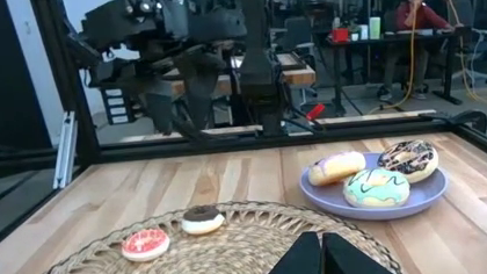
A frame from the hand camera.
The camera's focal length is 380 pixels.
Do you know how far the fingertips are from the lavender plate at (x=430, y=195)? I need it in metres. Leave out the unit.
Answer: 0.406
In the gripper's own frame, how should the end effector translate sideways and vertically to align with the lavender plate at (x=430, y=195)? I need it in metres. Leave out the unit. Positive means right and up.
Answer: 0.166, -0.118
